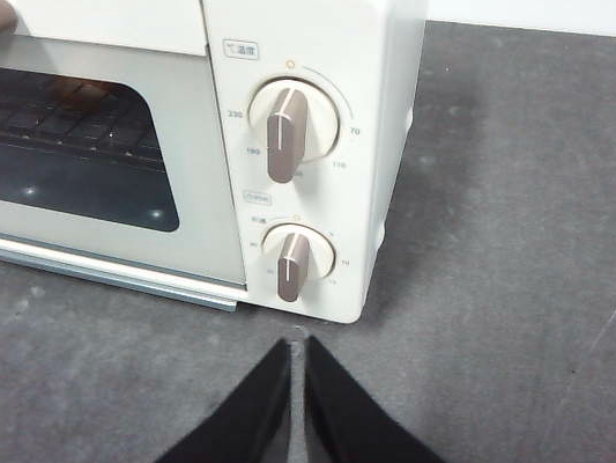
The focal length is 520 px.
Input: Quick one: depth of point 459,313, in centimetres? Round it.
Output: 32 cm.
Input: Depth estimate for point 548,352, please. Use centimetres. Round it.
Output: 30 cm.
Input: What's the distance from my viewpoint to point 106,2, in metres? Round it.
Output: 0.19 m.
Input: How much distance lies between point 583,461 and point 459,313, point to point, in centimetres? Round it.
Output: 10 cm.
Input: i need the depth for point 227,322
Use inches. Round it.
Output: 13 in.
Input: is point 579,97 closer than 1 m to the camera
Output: Yes.
